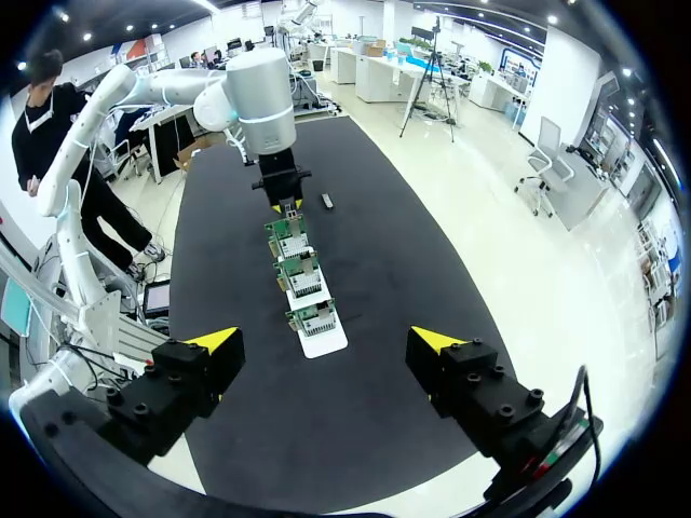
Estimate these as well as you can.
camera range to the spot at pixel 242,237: 0.521m
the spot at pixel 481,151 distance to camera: 2.100m
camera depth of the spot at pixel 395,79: 2.611m
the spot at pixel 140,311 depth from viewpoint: 0.691m
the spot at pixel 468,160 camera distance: 1.977m
